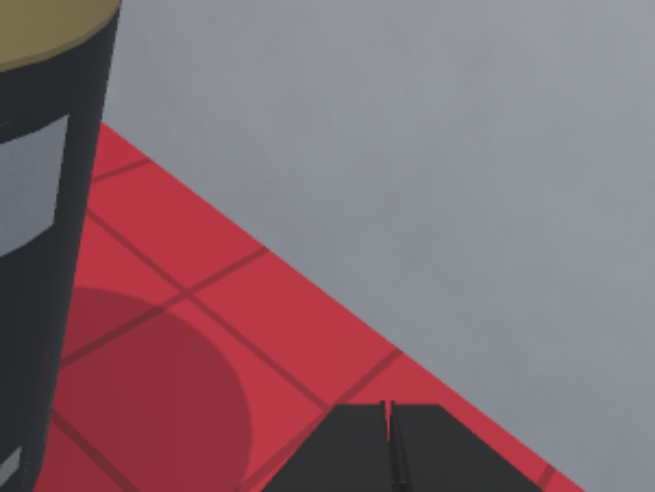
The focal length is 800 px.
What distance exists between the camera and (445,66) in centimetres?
46.4

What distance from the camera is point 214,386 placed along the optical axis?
0.651 ft

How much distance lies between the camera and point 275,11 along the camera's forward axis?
52.2 cm

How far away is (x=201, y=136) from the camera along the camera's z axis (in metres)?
0.604

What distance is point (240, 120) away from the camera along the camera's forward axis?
575 mm

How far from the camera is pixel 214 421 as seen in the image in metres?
0.191

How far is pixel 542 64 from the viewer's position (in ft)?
1.409

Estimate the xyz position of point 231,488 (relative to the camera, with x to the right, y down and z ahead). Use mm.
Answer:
(-21, 53, 178)

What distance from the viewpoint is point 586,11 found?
406 millimetres

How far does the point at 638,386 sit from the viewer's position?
0.466 m
